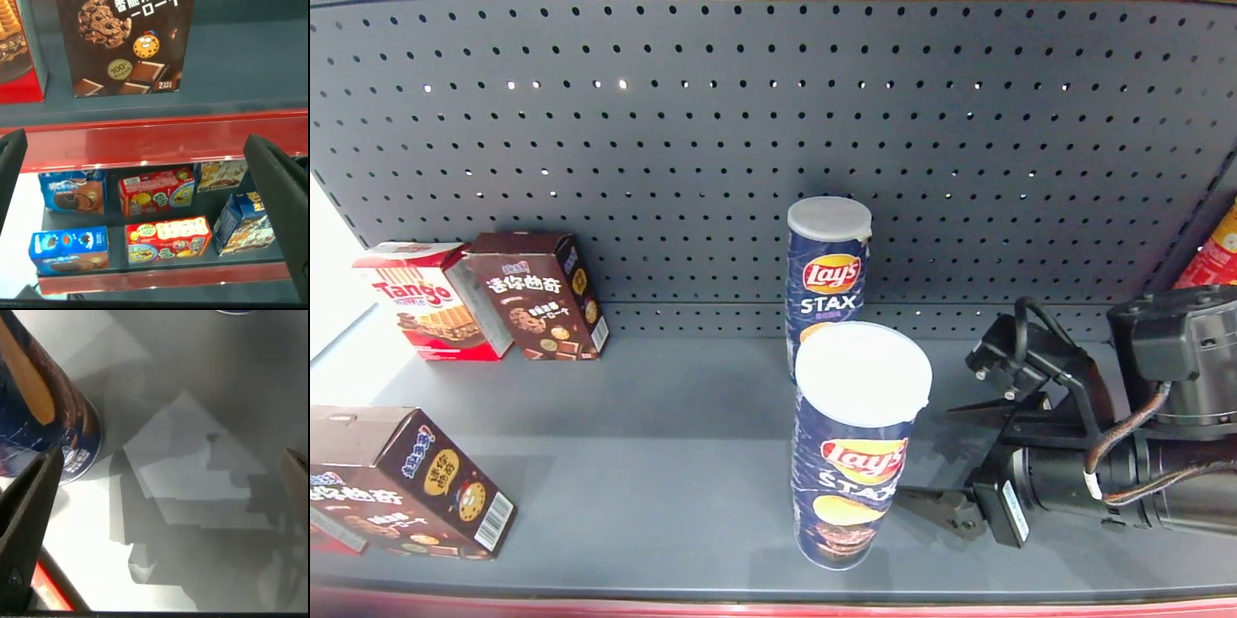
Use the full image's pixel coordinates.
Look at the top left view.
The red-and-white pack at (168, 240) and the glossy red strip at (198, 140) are 30.6 centimetres apart.
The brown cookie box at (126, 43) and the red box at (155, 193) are 38.3 centimetres apart.
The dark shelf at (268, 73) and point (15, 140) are 24.2 centimetres apart.
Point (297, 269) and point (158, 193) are 46.4 centimetres apart.
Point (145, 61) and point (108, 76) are 3.2 centimetres apart.
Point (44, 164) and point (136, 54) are 11.6 centimetres apart.
